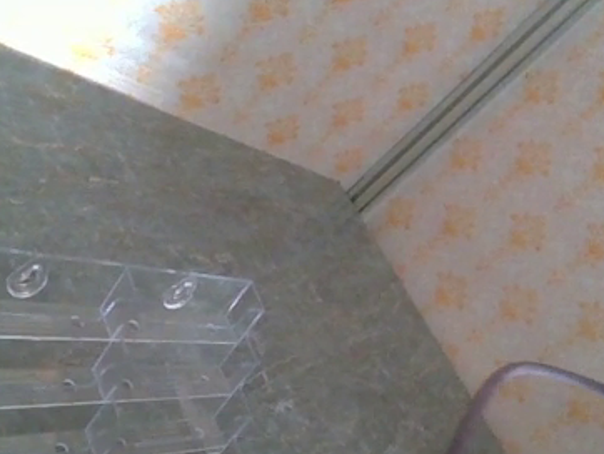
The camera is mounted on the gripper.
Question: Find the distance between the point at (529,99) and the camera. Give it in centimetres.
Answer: Around 89 centimetres.

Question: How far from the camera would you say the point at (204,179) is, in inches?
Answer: I'd say 27 inches.

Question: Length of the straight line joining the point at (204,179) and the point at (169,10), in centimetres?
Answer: It comes to 17 centimetres.

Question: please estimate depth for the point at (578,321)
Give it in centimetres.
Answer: 79 centimetres or so.

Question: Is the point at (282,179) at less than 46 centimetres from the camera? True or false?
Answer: False.

